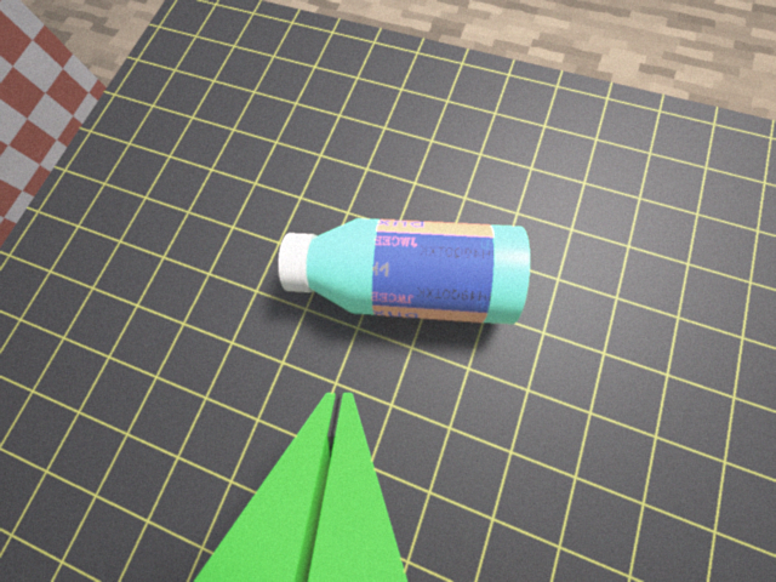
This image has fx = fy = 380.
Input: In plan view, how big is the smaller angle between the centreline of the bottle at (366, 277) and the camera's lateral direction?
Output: 5°.
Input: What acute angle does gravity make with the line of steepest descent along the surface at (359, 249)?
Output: 89°.
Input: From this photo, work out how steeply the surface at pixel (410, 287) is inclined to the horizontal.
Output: 39°.
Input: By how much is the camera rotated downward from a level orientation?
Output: 74°.
